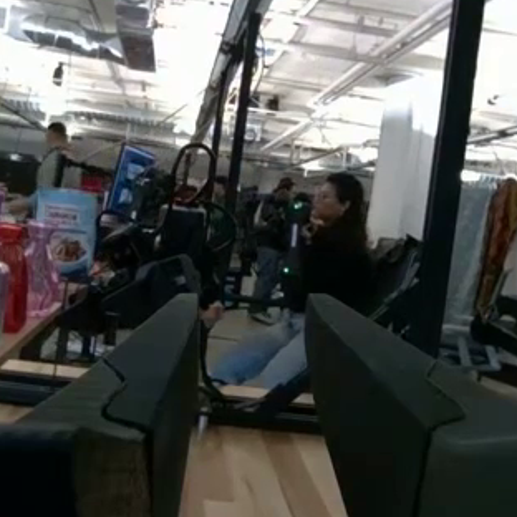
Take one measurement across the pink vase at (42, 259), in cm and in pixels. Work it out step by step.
True size ≈ 11.3 cm
Opposite edges: (41, 222), (44, 315)
Size in pixels = √((44 − 41)² + (315 − 222)²) = 93 px
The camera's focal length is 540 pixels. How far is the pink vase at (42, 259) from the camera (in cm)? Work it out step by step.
Distance = focal length × true size / size in pixels = 540 × 11.3 / 93 = 65.6 cm
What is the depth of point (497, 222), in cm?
273.9
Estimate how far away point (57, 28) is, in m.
4.018
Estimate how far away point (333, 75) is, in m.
3.969
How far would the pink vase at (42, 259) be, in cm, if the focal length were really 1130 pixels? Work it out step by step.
Distance = focal length × true size / size in pixels = 1130 × 11.3 / 93 = 137.3 cm
